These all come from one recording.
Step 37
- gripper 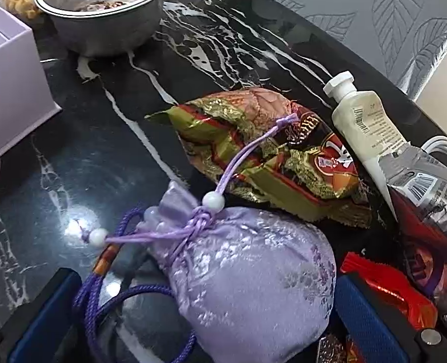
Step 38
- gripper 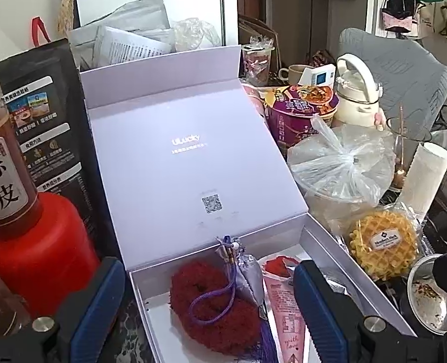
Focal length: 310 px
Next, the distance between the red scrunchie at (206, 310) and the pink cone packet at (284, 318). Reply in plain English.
Around 8.8 centimetres.
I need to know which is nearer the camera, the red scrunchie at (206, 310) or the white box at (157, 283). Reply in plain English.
Pretty sure it's the red scrunchie.
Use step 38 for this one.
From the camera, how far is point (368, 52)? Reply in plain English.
Roughly 76.8 centimetres from the viewpoint.
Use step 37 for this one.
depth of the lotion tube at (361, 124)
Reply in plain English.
That's 16.1 centimetres.
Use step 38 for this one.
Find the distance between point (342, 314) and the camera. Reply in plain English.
8.3 centimetres from the camera.
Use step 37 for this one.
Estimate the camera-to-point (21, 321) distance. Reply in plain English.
Estimated at 6.9 centimetres.
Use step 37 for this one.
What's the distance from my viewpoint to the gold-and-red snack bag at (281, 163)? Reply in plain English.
9.5 centimetres from the camera.
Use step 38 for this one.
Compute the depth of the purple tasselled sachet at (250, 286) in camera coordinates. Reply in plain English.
Roughly 28.5 centimetres from the viewpoint.
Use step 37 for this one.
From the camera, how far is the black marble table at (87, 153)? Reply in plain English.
Looks like 14.8 centimetres.
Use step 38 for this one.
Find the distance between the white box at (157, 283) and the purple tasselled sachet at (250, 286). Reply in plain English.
Estimated: 10.4 centimetres.
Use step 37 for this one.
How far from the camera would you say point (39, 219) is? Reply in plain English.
12.5 centimetres or so.
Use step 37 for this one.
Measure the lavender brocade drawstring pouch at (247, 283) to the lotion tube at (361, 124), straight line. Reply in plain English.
Looks like 11.9 centimetres.
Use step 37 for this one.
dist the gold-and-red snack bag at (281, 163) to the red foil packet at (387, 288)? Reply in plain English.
Around 6.6 centimetres.
